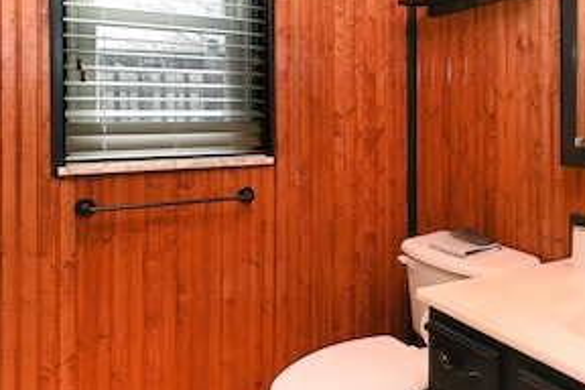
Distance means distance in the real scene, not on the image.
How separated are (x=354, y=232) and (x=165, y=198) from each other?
73cm

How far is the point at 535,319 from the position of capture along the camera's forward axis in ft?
3.74

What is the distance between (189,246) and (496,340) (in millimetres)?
1103

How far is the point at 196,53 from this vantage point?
1880 millimetres

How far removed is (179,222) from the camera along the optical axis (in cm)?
191

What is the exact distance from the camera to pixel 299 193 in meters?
2.07

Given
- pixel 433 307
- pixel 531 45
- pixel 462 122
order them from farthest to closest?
pixel 462 122, pixel 531 45, pixel 433 307

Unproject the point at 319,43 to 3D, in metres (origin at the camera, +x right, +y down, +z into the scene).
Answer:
(0.11, -0.57, 2.02)

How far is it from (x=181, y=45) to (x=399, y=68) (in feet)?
2.78

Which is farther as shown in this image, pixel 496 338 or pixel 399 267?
pixel 399 267

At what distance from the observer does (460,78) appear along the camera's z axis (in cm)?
195

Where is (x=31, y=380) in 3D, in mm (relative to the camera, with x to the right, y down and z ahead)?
(-722, 510, 1803)

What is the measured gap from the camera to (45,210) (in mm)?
1752

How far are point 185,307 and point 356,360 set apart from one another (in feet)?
1.97

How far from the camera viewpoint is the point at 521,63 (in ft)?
5.49

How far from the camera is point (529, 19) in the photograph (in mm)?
1618

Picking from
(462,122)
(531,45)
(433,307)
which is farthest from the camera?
(462,122)

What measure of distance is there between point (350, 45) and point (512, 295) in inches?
45.6

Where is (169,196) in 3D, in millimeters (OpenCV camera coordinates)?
(-380, -10, 1882)

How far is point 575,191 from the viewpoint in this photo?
1542 mm

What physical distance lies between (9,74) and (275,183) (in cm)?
87

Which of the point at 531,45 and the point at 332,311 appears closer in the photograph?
the point at 531,45

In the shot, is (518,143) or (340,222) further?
(340,222)
